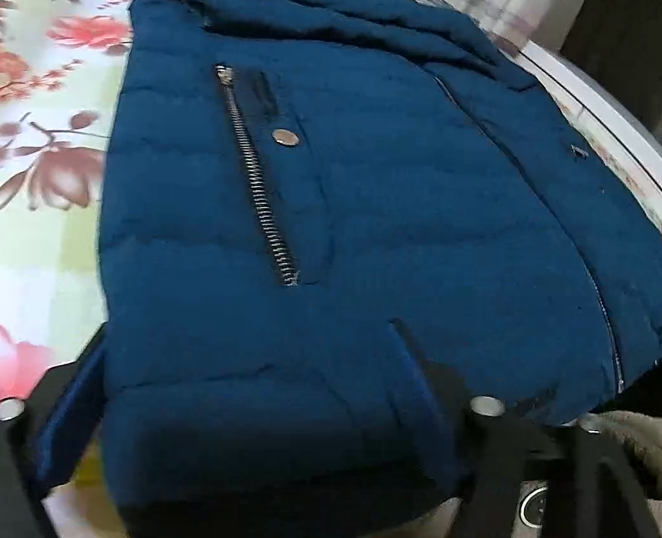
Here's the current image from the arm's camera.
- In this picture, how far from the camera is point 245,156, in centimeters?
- 16 cm.
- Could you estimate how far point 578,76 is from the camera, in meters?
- 0.64 m.
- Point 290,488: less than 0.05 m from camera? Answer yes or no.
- No.
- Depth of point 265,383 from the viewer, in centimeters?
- 10 cm.
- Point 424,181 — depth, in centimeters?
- 20 cm.
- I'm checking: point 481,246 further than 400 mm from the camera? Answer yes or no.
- No.
